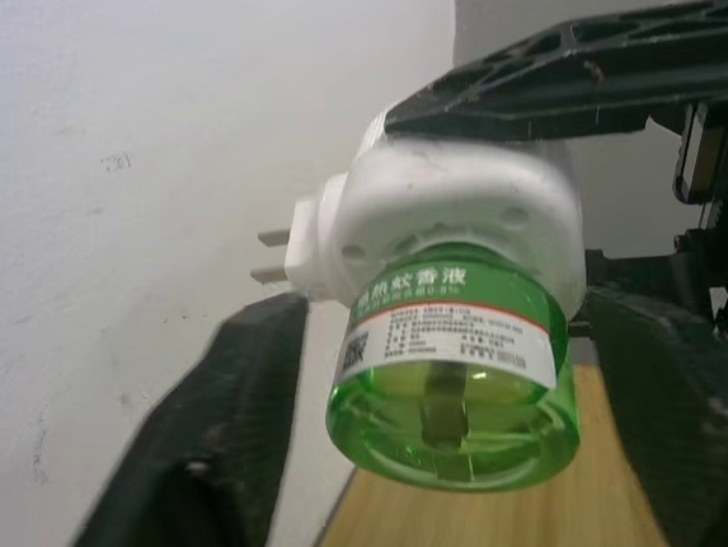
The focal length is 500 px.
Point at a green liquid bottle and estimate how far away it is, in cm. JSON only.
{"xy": [452, 396], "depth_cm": 7.4}
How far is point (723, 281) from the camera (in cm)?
11.4
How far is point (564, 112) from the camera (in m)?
0.085
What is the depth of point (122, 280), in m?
0.166
